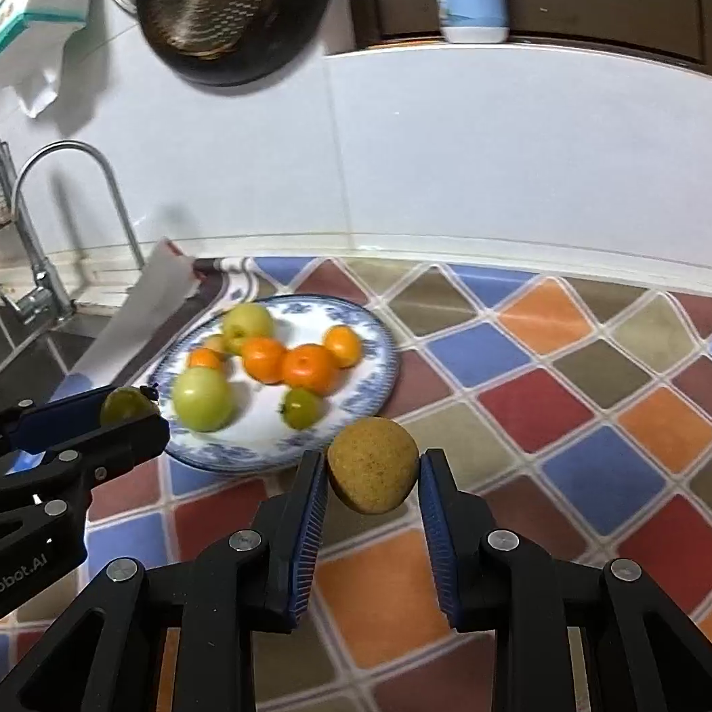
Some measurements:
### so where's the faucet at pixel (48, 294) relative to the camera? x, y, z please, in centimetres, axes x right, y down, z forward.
(-50.5, -8.5, 50.3)

